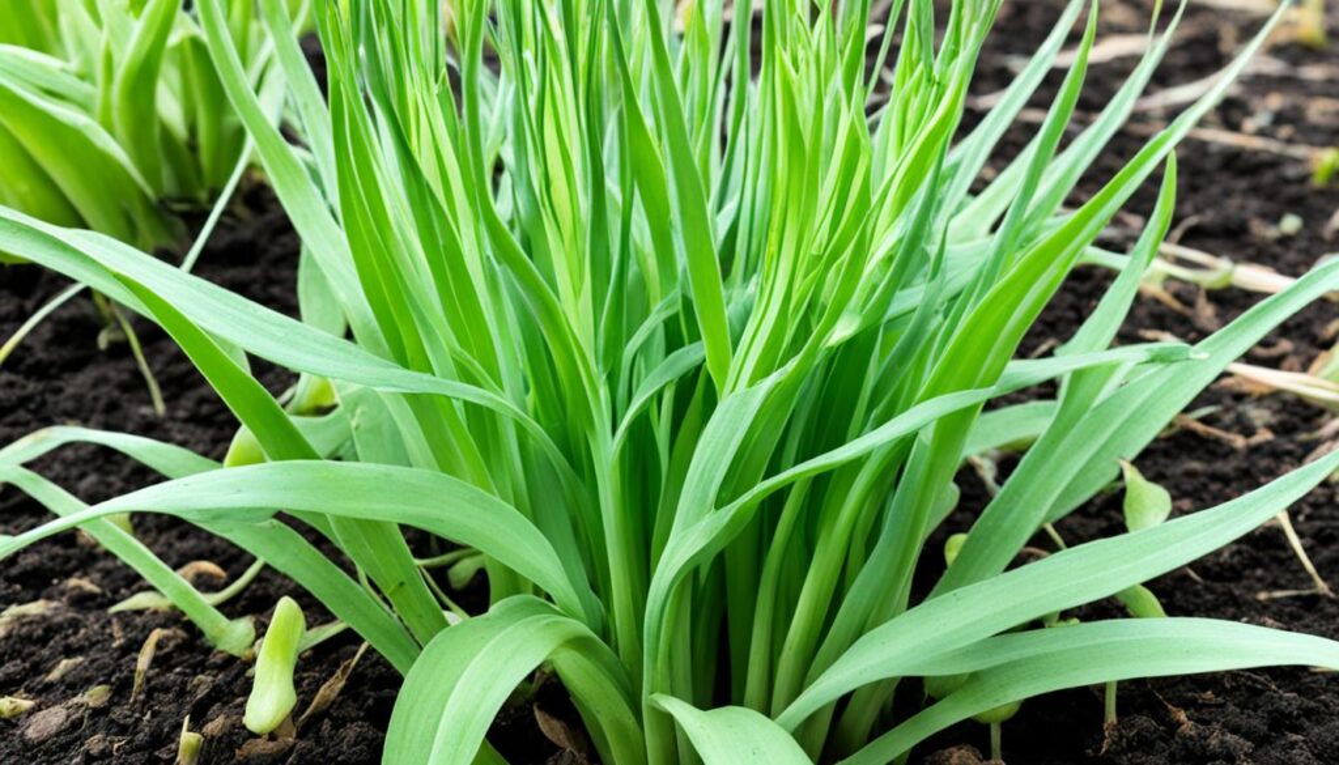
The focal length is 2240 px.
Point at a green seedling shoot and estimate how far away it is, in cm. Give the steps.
Pixel: (276, 670)
Edges: (262, 734), (292, 599)
Span in pixels = sqrt((292 - 262)^2 + (734 - 599)^2) = 138 px
Actual span ≈ 4.5 cm
Depth = focal length * actual span / span in pixels = 2240 * 4.5 / 138 = 73.0 cm
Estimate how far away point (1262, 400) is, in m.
1.015
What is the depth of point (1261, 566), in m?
0.891
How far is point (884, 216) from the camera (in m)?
0.691
